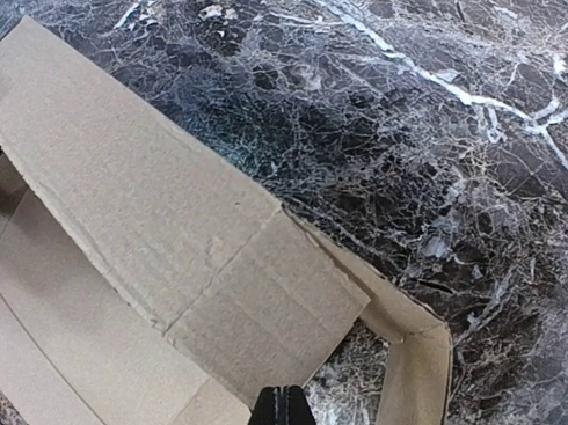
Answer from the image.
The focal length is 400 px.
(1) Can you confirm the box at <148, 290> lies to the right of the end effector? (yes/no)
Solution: No.
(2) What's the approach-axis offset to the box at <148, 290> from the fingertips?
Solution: Around 15 millimetres.
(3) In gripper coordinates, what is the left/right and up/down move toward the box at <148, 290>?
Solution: Left 34 millimetres, up 25 millimetres.
